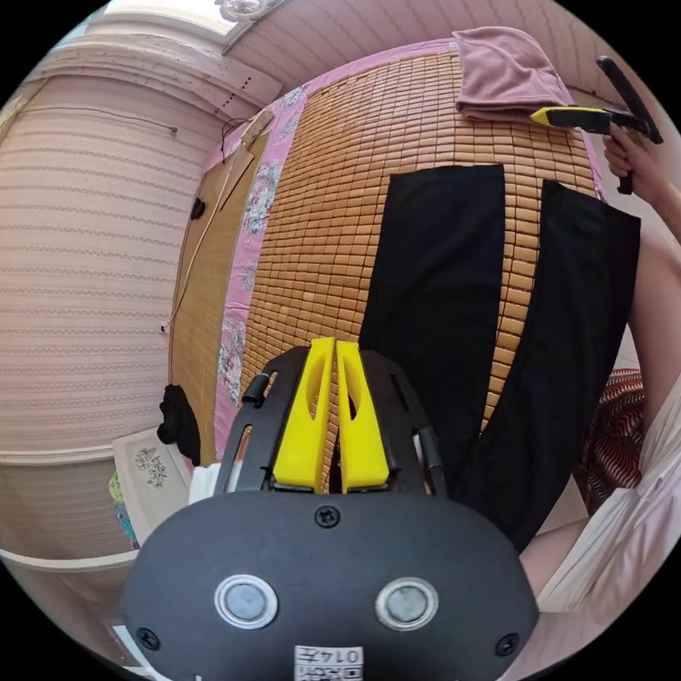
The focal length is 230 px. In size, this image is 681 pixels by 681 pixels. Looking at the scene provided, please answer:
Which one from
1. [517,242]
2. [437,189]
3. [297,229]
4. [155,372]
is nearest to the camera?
[517,242]

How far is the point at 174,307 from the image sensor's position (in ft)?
4.916

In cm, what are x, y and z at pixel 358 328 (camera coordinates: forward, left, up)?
(51.9, -4.3, 2.8)

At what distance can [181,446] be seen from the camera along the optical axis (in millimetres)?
1292

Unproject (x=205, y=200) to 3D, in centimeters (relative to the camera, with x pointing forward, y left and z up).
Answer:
(117.9, 89.8, 93.3)

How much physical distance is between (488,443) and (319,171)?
81.9cm

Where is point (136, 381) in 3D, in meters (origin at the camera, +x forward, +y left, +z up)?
(1.433, 1.732, -0.350)

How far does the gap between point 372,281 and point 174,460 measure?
1.960 meters

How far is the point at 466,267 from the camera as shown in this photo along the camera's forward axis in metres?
0.371

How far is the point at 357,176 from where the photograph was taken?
510mm

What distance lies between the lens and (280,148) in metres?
0.719

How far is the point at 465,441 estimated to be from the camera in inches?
13.78

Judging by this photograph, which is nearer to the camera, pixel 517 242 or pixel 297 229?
pixel 517 242

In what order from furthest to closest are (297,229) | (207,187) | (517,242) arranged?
(207,187), (297,229), (517,242)

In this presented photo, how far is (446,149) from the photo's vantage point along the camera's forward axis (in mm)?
364

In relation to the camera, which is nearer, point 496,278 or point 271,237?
point 496,278

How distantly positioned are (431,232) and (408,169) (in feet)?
0.606

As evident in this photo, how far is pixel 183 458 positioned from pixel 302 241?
1851mm

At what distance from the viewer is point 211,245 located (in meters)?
1.050

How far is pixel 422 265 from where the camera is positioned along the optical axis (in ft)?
1.377

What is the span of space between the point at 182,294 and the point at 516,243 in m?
1.793

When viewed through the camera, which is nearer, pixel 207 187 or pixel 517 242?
pixel 517 242

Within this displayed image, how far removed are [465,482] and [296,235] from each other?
29.88 inches
